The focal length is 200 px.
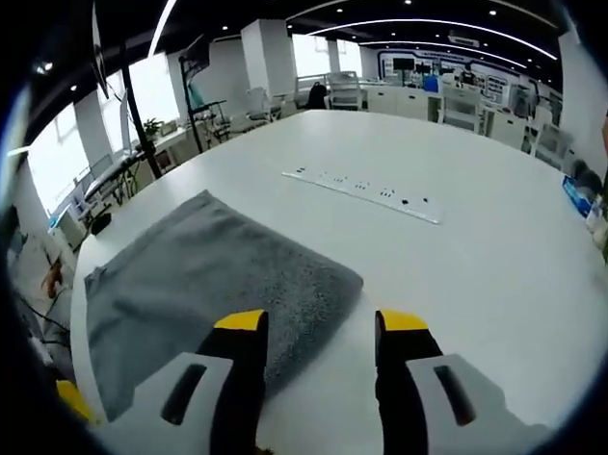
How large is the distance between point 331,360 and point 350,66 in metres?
6.84

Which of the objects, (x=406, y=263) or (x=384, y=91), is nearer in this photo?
(x=406, y=263)

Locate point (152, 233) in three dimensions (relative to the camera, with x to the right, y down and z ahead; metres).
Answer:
(-0.279, 0.012, 0.300)

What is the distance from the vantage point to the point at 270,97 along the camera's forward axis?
3.37 meters

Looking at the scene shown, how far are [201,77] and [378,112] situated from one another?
393.3cm

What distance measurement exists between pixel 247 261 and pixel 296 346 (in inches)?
4.37

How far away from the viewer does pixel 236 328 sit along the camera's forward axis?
8.4 centimetres

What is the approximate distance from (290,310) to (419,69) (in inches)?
242.61

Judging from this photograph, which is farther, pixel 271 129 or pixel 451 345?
pixel 271 129

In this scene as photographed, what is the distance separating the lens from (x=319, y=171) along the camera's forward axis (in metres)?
0.36

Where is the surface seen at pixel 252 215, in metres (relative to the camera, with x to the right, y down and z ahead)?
(-0.073, -0.016, 0.286)

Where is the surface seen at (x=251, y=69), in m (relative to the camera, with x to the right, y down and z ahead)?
(-1.199, -3.437, 3.362)

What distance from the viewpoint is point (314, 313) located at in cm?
15.8

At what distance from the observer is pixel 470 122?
1417mm

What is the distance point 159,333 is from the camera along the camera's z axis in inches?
6.06

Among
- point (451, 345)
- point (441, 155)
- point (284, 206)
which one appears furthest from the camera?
point (441, 155)

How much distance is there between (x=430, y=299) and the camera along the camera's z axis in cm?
14.6

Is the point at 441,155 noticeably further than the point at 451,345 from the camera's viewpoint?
Yes

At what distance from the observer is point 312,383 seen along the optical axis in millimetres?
116

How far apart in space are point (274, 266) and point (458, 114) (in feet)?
8.18

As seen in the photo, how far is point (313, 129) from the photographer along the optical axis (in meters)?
0.60

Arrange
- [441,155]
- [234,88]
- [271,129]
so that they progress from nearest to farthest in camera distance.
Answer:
[441,155], [271,129], [234,88]

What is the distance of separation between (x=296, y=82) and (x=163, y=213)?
2.93 metres
